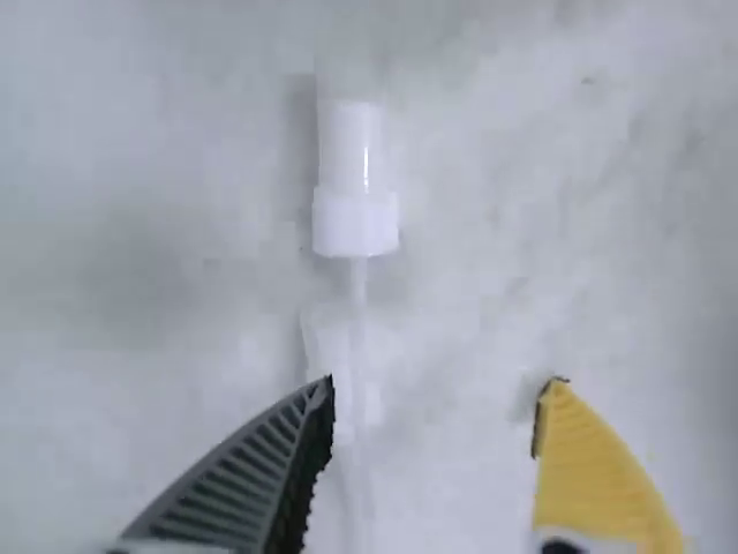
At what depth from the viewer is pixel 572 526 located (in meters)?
0.083

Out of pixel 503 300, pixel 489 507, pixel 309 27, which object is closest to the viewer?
pixel 309 27

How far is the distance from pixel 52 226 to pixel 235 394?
79 mm

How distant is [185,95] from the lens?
0.136 metres

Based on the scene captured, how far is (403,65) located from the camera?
134mm

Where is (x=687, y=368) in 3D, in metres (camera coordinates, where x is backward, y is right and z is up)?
(-0.187, 0.114, -0.032)

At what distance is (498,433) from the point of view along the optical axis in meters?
0.198

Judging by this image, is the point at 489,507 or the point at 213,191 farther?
the point at 489,507

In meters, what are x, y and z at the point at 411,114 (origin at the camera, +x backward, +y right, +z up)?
(-0.140, 0.011, 0.044)

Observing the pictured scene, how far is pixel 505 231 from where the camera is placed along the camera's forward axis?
0.157m

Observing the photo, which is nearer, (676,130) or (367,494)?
(676,130)

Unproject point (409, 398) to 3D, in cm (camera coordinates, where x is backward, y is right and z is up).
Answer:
(-18.8, 1.4, -4.3)

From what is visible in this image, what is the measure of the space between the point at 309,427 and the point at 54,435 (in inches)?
5.53

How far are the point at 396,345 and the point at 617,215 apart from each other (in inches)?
3.14

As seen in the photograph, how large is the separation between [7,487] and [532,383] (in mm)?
211

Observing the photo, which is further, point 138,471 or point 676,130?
point 138,471

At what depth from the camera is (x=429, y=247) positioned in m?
0.159

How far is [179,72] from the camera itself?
0.133 meters

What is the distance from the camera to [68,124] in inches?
5.44

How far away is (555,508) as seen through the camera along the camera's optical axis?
88 millimetres

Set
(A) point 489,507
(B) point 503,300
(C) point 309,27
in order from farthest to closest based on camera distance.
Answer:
1. (A) point 489,507
2. (B) point 503,300
3. (C) point 309,27

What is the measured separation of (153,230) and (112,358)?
2.05 inches
